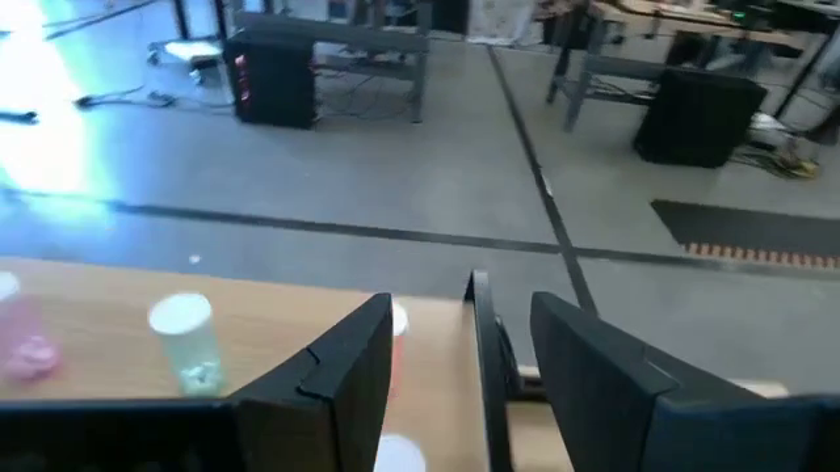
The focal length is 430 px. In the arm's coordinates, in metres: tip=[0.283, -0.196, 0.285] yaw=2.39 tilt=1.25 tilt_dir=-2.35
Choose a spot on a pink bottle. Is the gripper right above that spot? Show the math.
Pink bottle: at (30, 358)
Where the gripper would land: below the picture
Gap right in the picture ≈ -0.218 m
Gap up in the picture ≈ 0.063 m
Picture right, in the arm's axes = (cos(yaw), sin(yaw)) = (cos(2.39), sin(2.39)) = (-0.731, 0.683)
Picture up, in the arm's axes = (-sin(yaw), cos(yaw)) = (-0.683, -0.731)
Move = gap right × picture right + gap up × picture up = -0.218 × (-0.731, 0.683) + 0.063 × (-0.683, -0.731) = (0.116, -0.195) m
Goal = tip + move = (0.283, -0.196) + (0.116, -0.195) = (0.399, -0.391) m
Length of the move = √(0.116² + (-0.195)²) = 0.227 m
Lined up (within 0.02 m)? 0.227 ≥ 0.02, so no
